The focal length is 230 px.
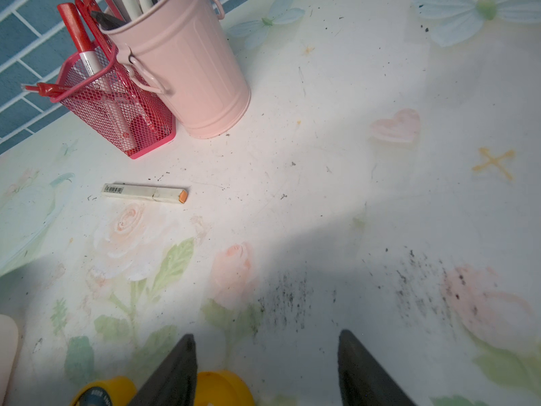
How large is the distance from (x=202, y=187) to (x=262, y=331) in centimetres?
14.4

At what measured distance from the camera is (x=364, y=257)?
0.161 meters

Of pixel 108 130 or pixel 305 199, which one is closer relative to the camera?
pixel 305 199

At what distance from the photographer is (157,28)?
0.175m

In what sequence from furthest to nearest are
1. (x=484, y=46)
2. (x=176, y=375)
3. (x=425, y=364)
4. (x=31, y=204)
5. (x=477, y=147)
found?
(x=31, y=204) → (x=484, y=46) → (x=477, y=147) → (x=425, y=364) → (x=176, y=375)

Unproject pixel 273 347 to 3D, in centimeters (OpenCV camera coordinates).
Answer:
(0.2, 9.3, 15.4)

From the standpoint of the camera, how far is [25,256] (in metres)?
0.291

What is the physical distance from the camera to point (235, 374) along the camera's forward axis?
0.153 metres

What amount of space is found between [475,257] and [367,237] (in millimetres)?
60

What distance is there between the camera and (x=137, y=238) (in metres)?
0.238

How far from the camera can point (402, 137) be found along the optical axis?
192mm

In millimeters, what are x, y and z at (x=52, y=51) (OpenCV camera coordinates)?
(-382, -247, 388)

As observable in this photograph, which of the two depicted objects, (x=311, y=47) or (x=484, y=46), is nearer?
(x=484, y=46)

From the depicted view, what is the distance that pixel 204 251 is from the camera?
8.05 inches

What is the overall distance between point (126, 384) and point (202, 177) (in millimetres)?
179

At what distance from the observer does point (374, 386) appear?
0.066m

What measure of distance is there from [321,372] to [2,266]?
438 mm

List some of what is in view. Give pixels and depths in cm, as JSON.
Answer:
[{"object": "barcode", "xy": [114, 190], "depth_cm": 27.5}]
